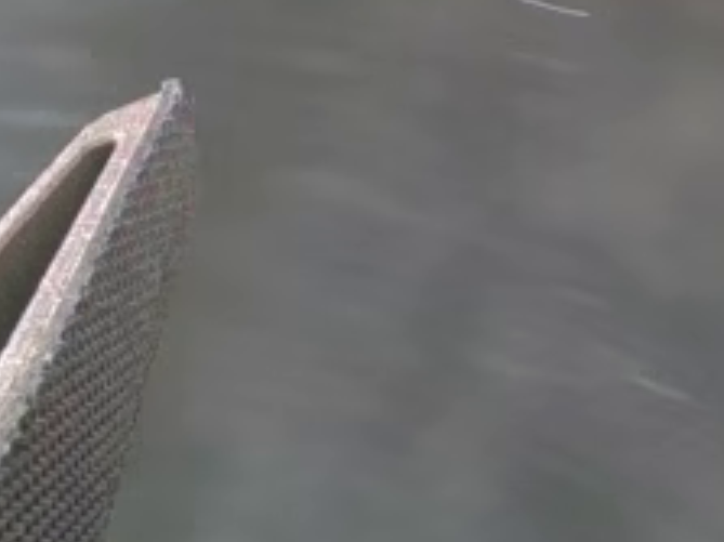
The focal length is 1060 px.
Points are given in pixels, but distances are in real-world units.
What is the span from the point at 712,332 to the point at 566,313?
3.4 cm

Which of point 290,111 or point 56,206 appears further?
point 290,111

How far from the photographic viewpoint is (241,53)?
0.255 m

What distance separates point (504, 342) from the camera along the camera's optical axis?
0.818 feet

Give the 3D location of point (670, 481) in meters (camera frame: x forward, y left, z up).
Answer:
(0.245, -0.073, -0.049)

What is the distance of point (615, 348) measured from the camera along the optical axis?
9.60 inches

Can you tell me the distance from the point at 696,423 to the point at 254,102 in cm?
12.9

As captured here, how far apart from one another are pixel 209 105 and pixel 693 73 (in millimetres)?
115

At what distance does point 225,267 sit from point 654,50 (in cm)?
11.4

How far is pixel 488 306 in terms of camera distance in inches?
9.81

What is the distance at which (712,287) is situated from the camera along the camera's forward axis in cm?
23.7

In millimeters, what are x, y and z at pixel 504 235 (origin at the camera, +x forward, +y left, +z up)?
(246, -34, 8)

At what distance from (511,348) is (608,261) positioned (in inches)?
1.22

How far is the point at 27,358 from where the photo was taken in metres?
0.094

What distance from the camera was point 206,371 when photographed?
0.266 m

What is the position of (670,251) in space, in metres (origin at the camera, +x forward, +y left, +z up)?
(0.238, -0.072, 0.004)

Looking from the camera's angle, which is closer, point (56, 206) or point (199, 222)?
point (56, 206)

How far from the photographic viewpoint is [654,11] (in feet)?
0.760

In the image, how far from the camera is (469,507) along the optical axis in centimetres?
25.6

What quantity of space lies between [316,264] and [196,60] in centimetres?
5.7
